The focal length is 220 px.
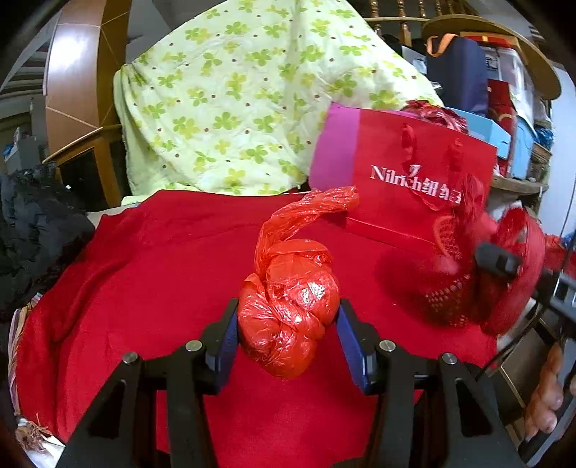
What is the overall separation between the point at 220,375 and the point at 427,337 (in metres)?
0.39

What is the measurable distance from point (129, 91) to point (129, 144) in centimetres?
28.4

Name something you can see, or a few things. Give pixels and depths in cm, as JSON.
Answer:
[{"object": "red cloth", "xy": [162, 281], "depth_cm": 45.4}, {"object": "green clover-print quilt", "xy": [234, 101], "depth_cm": 86.9}, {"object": "basket", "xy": [446, 302], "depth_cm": 31.4}, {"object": "red Nilrich gift bag", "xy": [418, 184], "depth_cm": 43.6}, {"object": "pink cushion", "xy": [333, 144], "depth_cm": 67.2}, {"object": "knotted red plastic bag", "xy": [288, 306], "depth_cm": 10.1}]

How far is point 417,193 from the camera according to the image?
44.7 centimetres

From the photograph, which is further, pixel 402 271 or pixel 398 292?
pixel 402 271

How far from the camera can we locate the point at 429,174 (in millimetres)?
411

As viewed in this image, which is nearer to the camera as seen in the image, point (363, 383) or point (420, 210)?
point (363, 383)

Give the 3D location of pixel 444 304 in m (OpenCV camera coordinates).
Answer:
(0.287, 0.104, 0.319)

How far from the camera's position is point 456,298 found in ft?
0.94

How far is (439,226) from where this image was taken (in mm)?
352

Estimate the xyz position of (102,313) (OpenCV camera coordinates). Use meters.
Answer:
(-0.423, 0.152, 0.356)

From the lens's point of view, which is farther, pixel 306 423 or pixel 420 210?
pixel 420 210

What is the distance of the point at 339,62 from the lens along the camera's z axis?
608mm

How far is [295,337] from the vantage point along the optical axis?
0.319 ft

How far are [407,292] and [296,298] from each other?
39.7 centimetres

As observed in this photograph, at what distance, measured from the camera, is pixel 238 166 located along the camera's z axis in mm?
929

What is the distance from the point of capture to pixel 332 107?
718 millimetres

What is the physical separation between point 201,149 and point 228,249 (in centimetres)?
61.1
